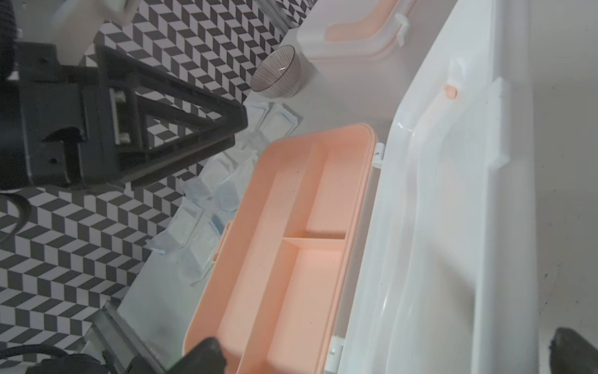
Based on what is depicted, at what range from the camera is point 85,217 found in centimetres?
68.1

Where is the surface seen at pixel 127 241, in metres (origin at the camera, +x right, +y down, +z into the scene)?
(-0.330, 0.098, 0.730)

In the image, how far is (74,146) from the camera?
0.196 m

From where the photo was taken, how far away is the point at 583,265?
0.232m

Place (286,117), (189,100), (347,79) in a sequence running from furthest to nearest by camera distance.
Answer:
(286,117) > (347,79) > (189,100)

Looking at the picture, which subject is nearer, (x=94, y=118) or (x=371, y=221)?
(x=94, y=118)

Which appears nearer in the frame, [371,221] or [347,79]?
[371,221]

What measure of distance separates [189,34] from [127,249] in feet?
1.438

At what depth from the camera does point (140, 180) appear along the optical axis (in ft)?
0.729

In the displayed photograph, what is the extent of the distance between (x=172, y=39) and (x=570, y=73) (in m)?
0.727

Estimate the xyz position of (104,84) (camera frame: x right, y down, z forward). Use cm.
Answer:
(-10.1, -5.2, 19.4)

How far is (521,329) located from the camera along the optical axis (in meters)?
0.075

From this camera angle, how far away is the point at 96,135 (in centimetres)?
19.3

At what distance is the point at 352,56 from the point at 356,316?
258 mm

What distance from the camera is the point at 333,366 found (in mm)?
211

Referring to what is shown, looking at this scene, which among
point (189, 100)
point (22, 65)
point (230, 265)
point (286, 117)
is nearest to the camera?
point (22, 65)

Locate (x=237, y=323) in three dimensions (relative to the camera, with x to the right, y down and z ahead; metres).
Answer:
(-0.049, 0.110, 0.303)

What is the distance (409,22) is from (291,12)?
56.1cm

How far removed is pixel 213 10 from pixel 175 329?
622mm

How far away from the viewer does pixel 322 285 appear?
26.7cm

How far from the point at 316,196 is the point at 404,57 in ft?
0.597

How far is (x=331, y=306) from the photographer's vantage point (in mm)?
226

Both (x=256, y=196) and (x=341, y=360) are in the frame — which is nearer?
(x=341, y=360)
